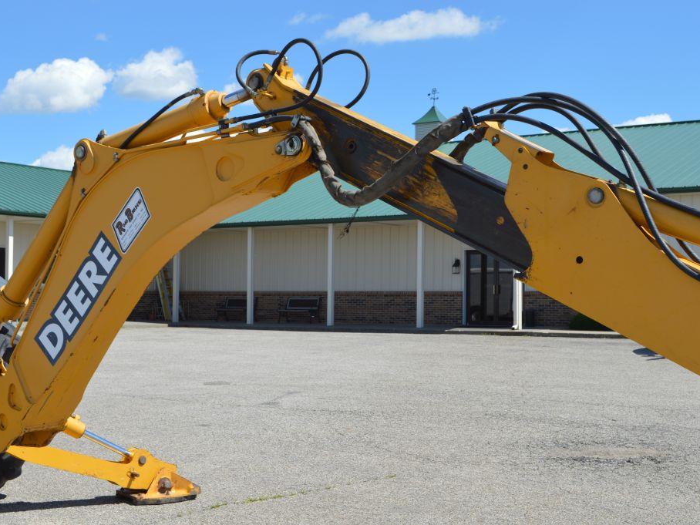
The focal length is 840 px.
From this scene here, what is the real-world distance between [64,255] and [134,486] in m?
1.78

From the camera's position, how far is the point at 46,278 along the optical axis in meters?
4.78

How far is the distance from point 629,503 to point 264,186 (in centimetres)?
351

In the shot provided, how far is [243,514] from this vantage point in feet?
17.7

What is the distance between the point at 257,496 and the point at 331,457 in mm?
1342

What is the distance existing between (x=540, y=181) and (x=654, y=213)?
1.40 ft

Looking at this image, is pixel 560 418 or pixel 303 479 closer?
pixel 303 479

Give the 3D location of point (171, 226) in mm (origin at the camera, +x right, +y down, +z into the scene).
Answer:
(-928, -188, 4331)

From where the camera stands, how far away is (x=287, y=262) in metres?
29.5

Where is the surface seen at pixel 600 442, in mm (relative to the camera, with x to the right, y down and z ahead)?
(2359, 1689, 7908)

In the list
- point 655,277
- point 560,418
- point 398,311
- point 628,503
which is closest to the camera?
point 655,277

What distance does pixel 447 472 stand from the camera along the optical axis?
6.62 meters

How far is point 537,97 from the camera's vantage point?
11.3 ft

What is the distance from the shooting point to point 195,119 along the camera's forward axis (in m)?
4.49

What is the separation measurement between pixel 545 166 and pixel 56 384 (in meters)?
3.01

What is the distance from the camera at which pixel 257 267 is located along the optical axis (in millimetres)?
30303

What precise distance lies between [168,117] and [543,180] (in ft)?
7.48

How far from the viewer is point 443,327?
25.5 m

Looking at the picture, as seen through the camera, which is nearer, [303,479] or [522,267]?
[522,267]

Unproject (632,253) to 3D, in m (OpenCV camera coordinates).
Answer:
(1.02, -0.03, 3.03)

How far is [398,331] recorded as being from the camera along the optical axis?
24.0 metres

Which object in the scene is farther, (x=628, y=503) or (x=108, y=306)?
(x=628, y=503)

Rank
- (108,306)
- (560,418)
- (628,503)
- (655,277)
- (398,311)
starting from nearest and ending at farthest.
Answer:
1. (655,277)
2. (108,306)
3. (628,503)
4. (560,418)
5. (398,311)
